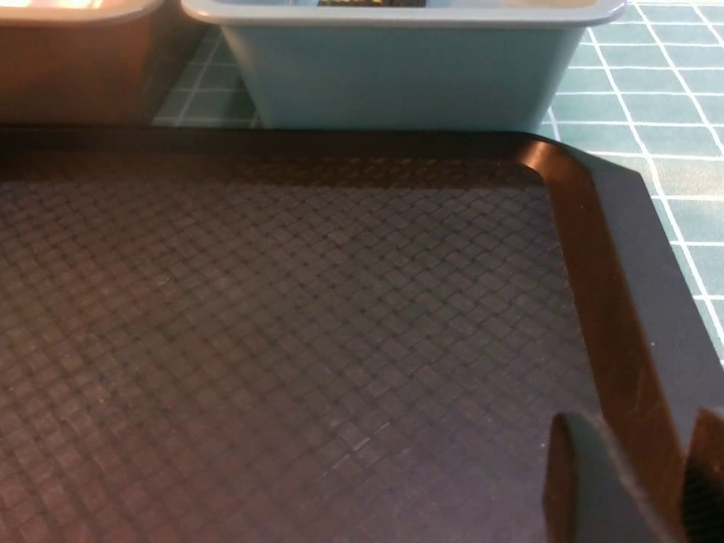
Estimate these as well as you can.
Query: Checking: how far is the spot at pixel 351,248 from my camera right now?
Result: 34 cm.
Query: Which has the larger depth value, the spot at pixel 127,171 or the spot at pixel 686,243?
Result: The spot at pixel 127,171.
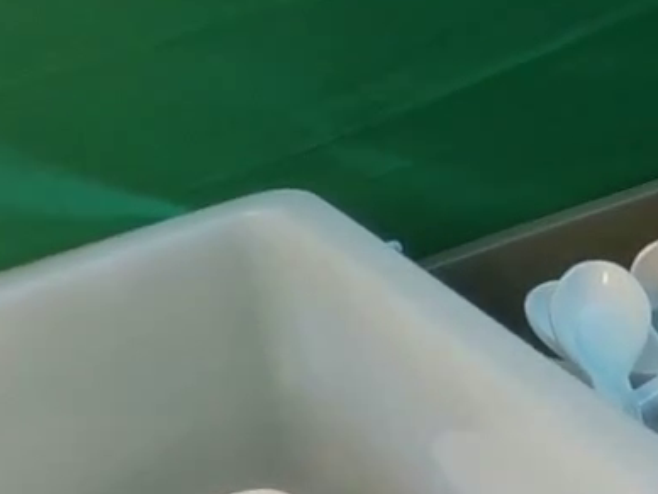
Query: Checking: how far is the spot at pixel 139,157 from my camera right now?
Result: 63 cm.
